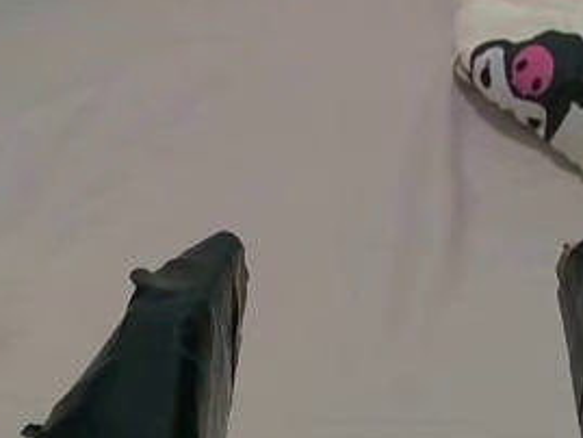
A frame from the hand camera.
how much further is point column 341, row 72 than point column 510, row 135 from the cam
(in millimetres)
118 mm, approximately.
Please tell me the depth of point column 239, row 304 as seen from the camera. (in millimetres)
That's 101 mm.
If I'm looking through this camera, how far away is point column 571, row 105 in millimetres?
Maybe 670 mm.
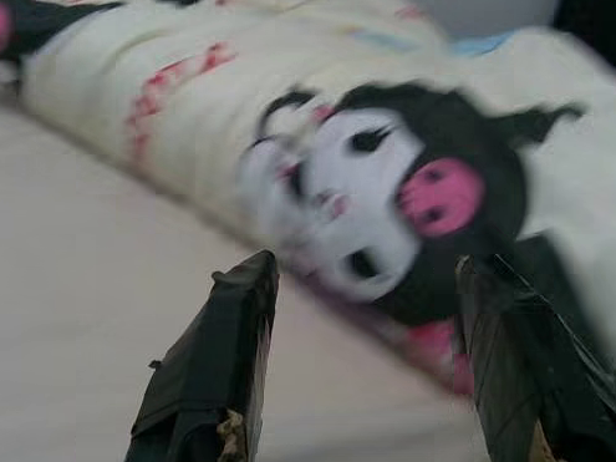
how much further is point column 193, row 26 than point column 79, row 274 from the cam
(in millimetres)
85 mm, approximately.
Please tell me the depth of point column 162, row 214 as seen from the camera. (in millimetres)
That's 367 mm.
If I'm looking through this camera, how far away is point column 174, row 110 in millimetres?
Maybe 351 mm.
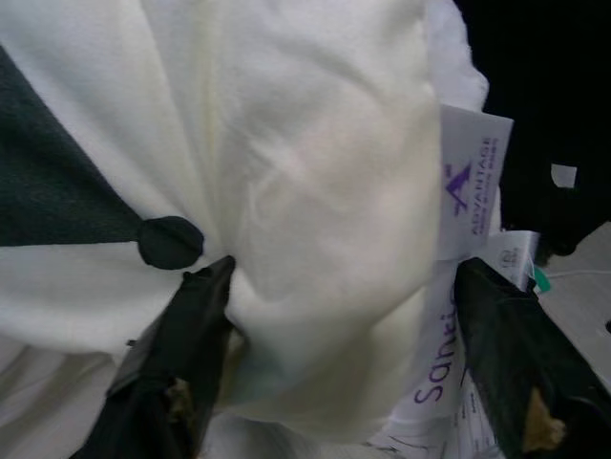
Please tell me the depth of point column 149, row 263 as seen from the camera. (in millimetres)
That's 108 mm.
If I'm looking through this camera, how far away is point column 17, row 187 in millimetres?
Maybe 102 mm.
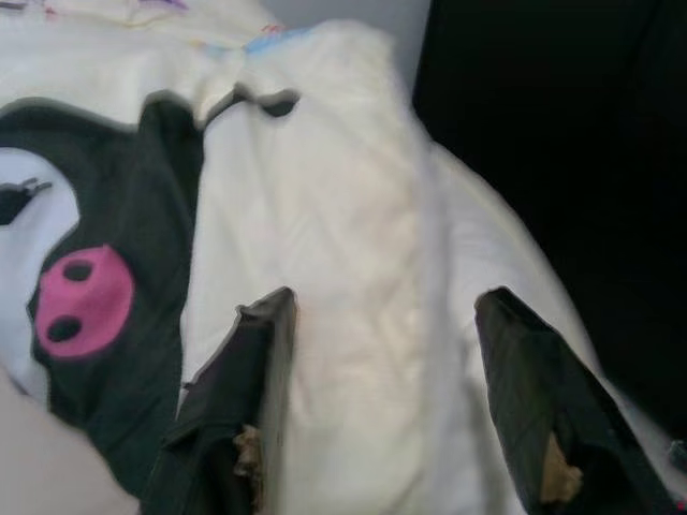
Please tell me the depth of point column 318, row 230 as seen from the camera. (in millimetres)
That's 152 mm.
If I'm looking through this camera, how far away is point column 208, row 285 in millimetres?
Maybe 137 mm.
